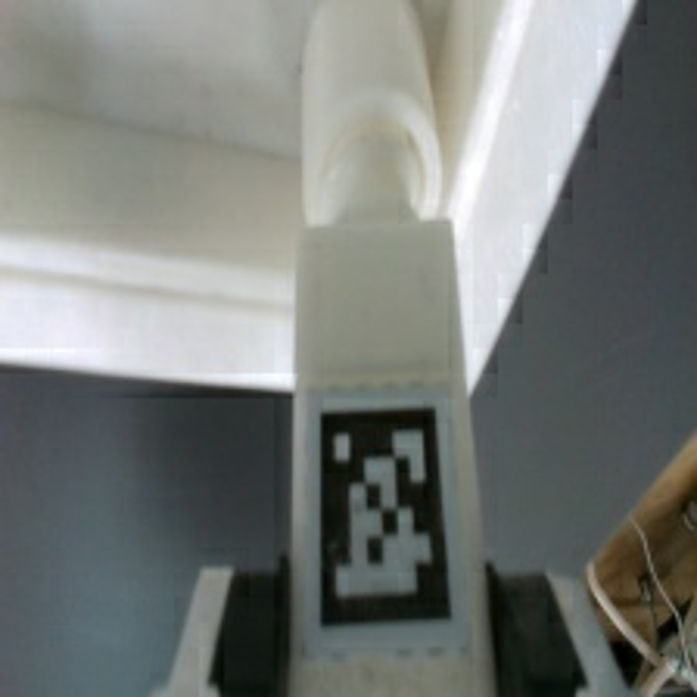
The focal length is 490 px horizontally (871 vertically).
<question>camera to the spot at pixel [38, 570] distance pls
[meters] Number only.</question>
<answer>0.254</answer>
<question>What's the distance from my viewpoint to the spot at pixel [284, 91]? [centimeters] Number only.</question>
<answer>13.6</answer>
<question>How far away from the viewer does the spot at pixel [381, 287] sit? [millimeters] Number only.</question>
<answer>85</answer>
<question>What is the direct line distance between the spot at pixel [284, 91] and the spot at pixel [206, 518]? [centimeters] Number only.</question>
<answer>14.9</answer>
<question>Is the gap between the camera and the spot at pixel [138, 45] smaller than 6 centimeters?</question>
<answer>No</answer>
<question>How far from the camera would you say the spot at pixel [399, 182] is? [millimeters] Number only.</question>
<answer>94</answer>
